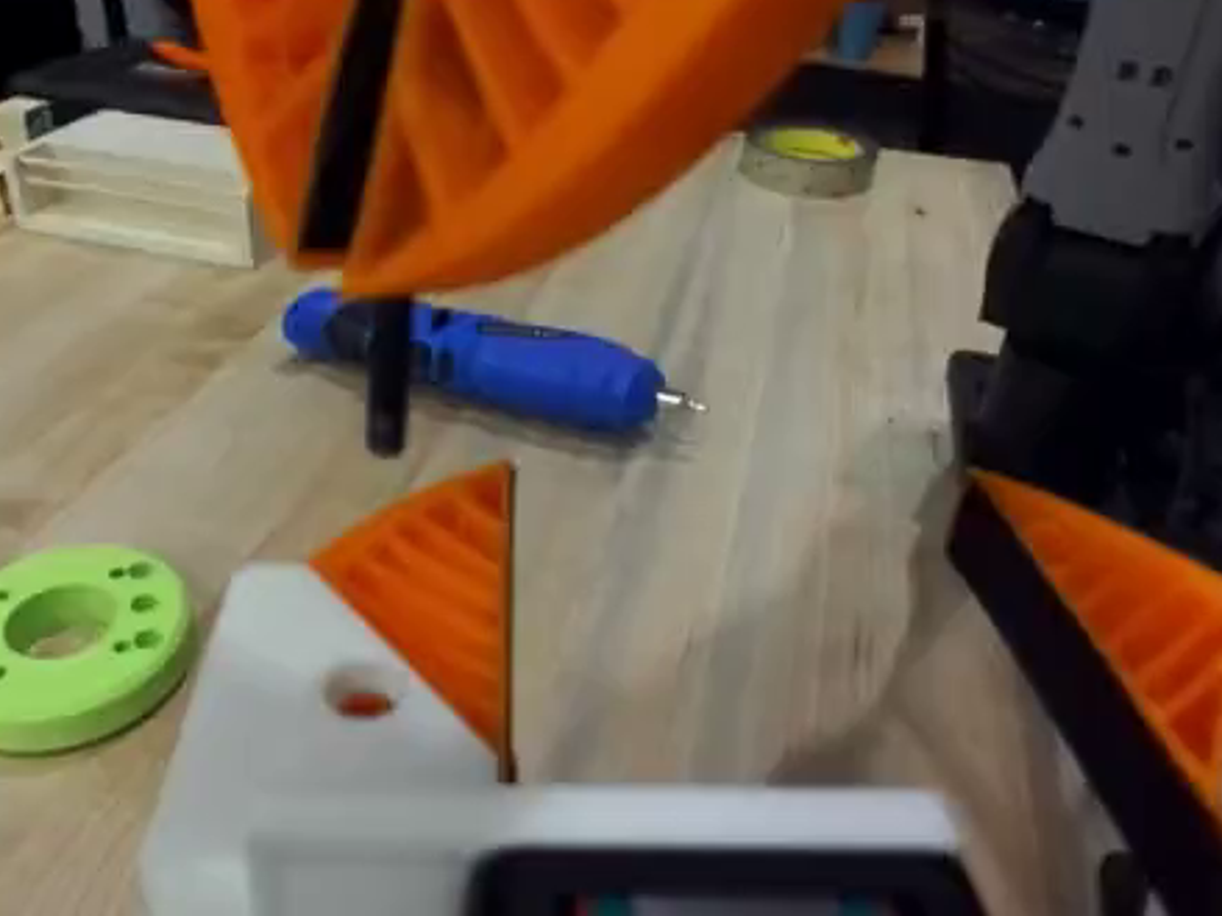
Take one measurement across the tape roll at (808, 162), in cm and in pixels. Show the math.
True size ≈ 10.4 cm
Edge pixels: (741, 161), (875, 161)
Size in pixels = 875 − 741 = 134 px
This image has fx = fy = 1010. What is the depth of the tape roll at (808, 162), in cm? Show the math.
Distance = focal length × true size / size in pixels = 1010 × 10.4 / 134 = 78.4 cm
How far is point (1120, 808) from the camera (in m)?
0.15
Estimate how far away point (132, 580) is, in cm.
37.9
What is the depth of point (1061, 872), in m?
0.31
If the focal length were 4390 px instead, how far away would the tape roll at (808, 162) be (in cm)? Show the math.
Distance = focal length × true size / size in pixels = 4390 × 10.4 / 134 = 340.7 cm
